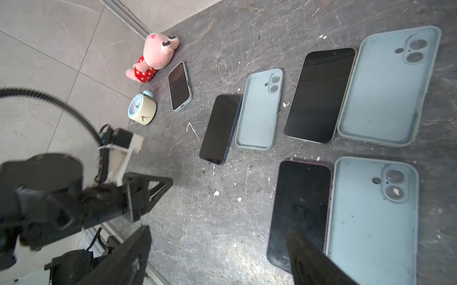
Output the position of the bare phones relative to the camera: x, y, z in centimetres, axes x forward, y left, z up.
(23.0, -11.7, -9.1)
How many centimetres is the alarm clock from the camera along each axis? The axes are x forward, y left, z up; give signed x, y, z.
(49.9, 23.7, 9.6)
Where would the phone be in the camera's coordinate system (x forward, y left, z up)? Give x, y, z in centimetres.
(48.0, 12.0, 16.3)
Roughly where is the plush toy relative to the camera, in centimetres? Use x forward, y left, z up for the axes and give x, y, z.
(51.2, 21.7, 26.0)
